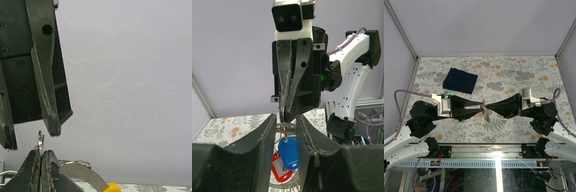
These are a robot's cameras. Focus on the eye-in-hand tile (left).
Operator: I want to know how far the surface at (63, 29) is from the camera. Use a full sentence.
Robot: The distance between the camera and the surface at (63, 29) comes out to 73 cm.
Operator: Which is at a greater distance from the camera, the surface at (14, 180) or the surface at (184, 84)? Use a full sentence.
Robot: In this photo, of the surface at (14, 180) and the surface at (184, 84), the more distant one is the surface at (184, 84).
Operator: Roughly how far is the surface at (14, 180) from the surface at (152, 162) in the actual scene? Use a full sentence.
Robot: The vector from the surface at (14, 180) to the surface at (152, 162) has a length of 86 cm.
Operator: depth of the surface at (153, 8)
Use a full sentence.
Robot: The range from the camera to the surface at (153, 8) is 75 cm.
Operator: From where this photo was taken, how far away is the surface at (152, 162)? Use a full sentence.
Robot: The depth at the surface at (152, 162) is 92 cm.
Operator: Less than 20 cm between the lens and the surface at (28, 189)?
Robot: yes
